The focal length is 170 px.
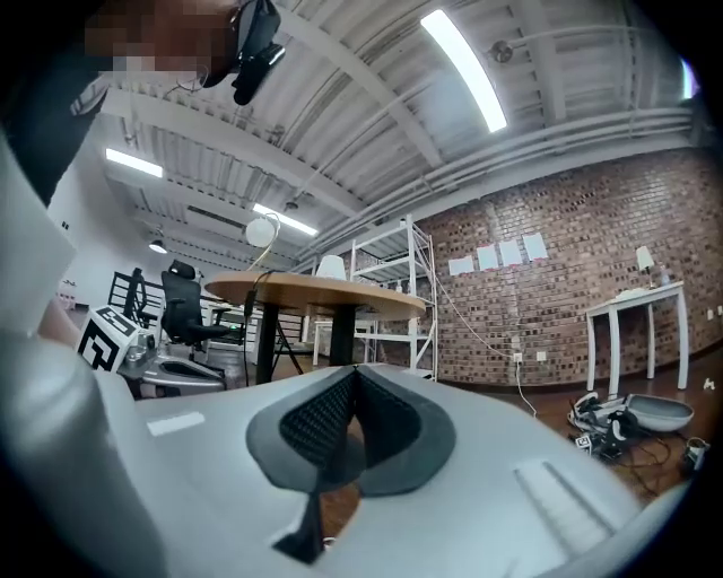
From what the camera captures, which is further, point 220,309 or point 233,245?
point 233,245

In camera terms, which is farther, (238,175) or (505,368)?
(238,175)

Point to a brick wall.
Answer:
[542, 306]

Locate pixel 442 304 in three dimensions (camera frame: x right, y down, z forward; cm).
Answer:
(91.1, 26.0, 185.0)

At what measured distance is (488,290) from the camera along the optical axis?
1.522 meters

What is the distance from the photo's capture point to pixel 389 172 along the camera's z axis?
215.3 cm

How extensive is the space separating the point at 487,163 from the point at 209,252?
7137 millimetres

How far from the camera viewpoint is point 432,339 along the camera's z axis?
178.1 centimetres

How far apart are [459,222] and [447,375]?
1806 millimetres

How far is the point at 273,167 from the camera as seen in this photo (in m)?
1.686

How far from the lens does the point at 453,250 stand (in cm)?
189.0

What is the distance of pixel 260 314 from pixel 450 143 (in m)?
3.005

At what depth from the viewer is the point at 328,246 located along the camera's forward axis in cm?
383.9

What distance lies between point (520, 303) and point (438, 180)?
1.709m

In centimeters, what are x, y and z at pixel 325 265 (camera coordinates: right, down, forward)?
(-22.6, -9.6, 98.8)

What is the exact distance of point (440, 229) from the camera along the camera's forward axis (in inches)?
81.59

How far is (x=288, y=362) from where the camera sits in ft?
7.554

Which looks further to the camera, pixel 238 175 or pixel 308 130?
pixel 238 175
